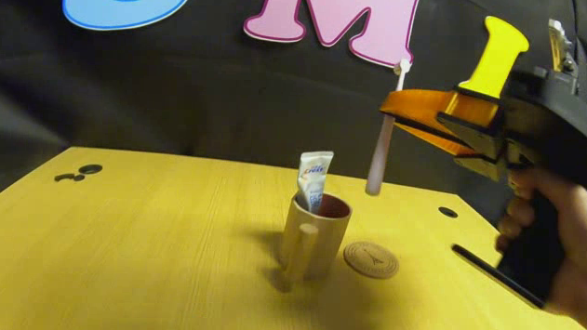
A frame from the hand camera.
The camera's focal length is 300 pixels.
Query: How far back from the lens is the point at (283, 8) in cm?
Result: The depth of the point at (283, 8) is 50.0 cm.
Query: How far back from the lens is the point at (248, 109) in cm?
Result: The depth of the point at (248, 109) is 62.8 cm.
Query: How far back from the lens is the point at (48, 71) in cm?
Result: The depth of the point at (48, 71) is 48.2 cm.
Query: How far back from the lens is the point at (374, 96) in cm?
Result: The depth of the point at (374, 96) is 60.8 cm.
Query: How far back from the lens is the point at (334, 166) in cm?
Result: The depth of the point at (334, 166) is 71.4 cm.
